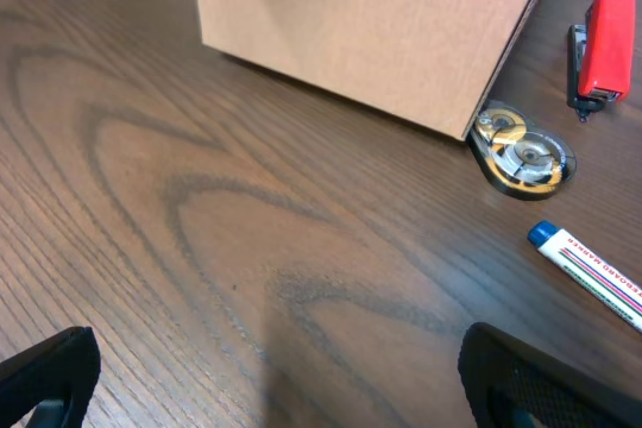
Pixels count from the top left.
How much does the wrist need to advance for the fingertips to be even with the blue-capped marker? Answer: 7.6 centimetres.
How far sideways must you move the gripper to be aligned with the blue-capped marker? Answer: 16.0 centimetres to the right.
